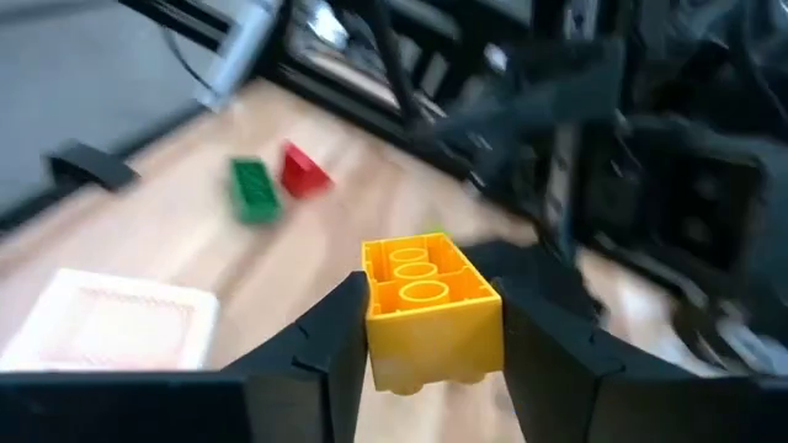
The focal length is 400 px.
In reality, the yellow brick is 3.1cm wide.
The distance between the lens and the yellow brick is 9.0cm.
